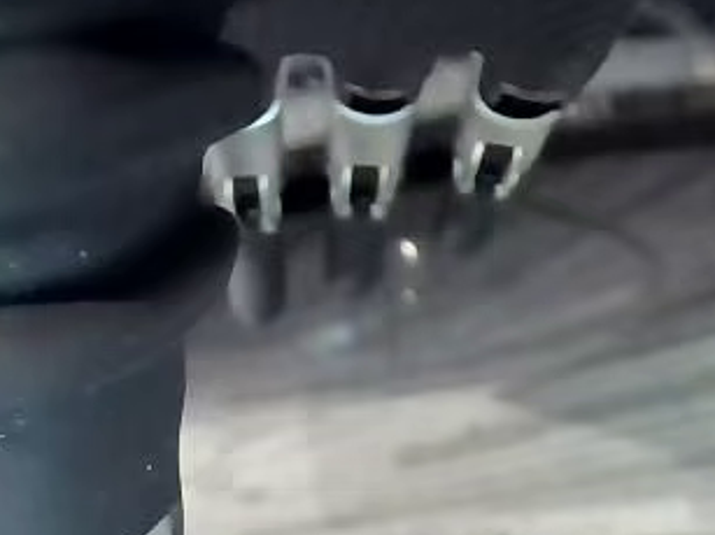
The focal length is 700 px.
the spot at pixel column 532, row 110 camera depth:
10.3 cm
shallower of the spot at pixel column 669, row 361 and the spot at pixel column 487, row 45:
the spot at pixel column 487, row 45
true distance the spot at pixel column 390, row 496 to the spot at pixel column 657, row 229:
81.6 cm
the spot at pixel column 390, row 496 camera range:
98.3 cm
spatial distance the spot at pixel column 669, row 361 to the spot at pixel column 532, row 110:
64.8 cm
